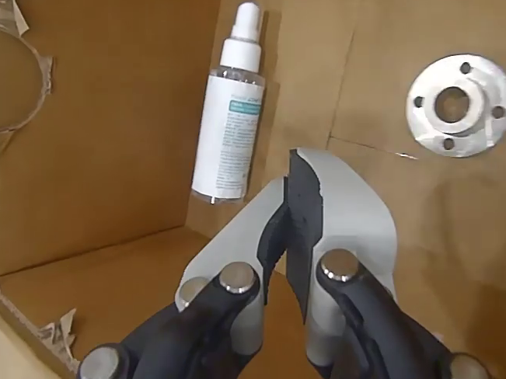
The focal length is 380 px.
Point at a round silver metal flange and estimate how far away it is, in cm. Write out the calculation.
Pixel: (460, 103)
Edge pixels: (460, 54), (460, 156)
Span in pixels = 156 - 54 = 102 px
Real span ≈ 5.4 cm
Distance from the camera = focal length * real span / span in pixels = 380 * 5.4 / 102 = 20.1 cm
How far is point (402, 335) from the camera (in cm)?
7.2
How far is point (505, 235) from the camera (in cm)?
19.9
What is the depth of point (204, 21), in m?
0.271
